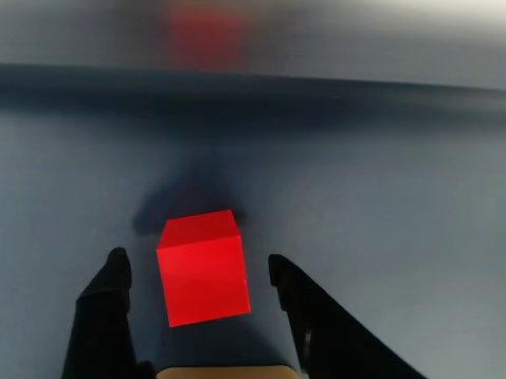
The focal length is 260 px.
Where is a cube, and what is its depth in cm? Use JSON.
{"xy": [201, 270], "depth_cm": 10.3}
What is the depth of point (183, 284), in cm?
10.3
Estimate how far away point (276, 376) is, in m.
0.135
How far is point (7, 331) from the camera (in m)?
0.131
